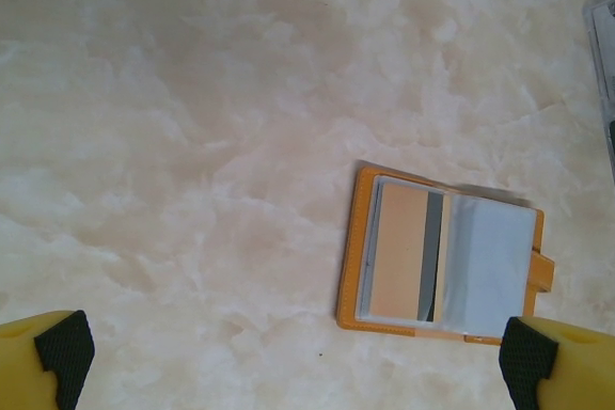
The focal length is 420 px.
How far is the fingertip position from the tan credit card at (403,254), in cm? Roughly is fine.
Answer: 19
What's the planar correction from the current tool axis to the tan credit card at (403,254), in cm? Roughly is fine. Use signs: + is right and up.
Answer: 7, -9
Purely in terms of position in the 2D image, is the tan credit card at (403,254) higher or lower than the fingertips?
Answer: higher
